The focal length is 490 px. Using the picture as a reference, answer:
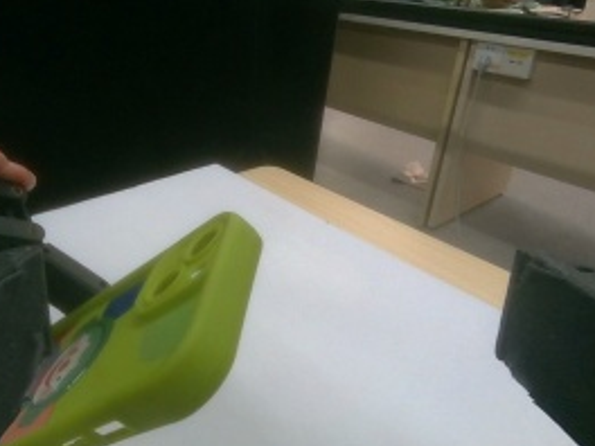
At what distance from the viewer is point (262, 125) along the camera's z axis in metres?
1.62

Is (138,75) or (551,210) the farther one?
(551,210)

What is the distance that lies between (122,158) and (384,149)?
1.68 meters

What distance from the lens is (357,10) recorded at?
1.30 metres

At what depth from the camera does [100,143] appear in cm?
118.6

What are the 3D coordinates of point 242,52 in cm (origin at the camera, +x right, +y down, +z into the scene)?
(-17.3, -52.2, 150.1)

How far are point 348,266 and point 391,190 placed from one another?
1794 mm

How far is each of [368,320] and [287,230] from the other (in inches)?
5.83

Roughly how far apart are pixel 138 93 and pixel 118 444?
3.694ft

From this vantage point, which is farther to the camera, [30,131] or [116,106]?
[116,106]

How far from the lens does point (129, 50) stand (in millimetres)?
1177

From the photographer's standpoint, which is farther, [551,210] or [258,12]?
[551,210]

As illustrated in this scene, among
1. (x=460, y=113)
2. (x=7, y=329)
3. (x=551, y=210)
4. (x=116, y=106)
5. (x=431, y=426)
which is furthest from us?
(x=551, y=210)

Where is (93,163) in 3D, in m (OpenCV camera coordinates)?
(-0.518, -0.153, 1.188)

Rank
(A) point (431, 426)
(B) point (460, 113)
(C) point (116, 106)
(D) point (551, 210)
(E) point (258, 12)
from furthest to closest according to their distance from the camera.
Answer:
(D) point (551, 210) > (B) point (460, 113) > (E) point (258, 12) > (C) point (116, 106) > (A) point (431, 426)

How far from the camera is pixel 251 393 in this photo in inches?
12.43

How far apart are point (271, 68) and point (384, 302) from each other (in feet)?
4.07

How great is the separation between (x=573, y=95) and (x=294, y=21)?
80.5 cm

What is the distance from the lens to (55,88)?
41.14 inches

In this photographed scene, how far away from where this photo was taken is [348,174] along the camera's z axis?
7.648 feet

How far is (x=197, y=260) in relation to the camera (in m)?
0.15

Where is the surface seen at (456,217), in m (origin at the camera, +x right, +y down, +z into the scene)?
(0.603, -0.021, 2.001)

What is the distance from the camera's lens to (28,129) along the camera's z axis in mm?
1021
